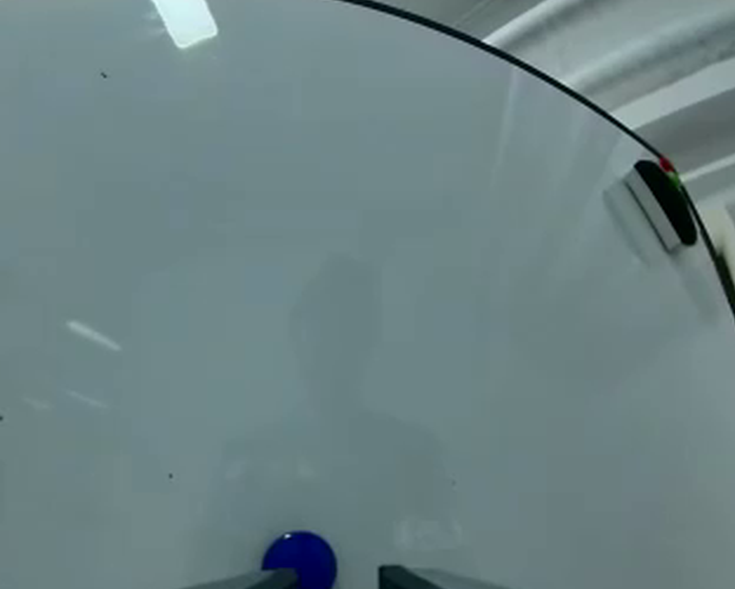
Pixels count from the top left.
Relative to the camera, the point at (x=535, y=246) sits at a depth of 0.25 m.
From the viewpoint of this photo, the point at (x=194, y=159) is 0.19 m away.
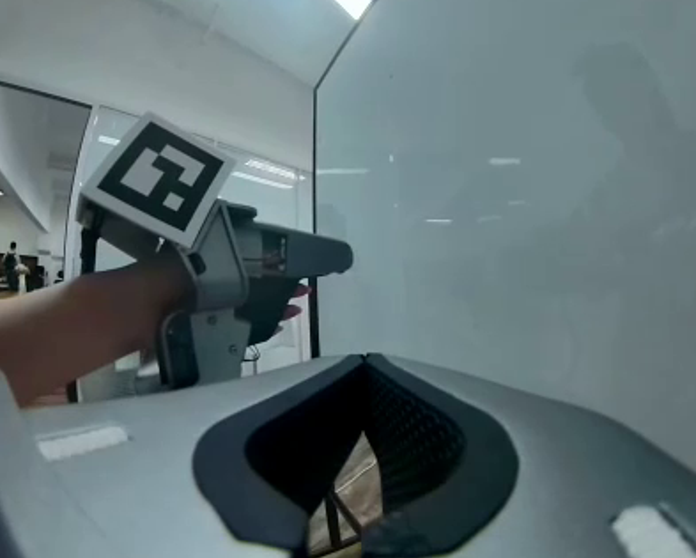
Relative to the camera, the point at (x=395, y=231) sits at a depth of 0.42 m.
From the viewpoint of this photo, the point at (x=496, y=13) is 0.19 m away.
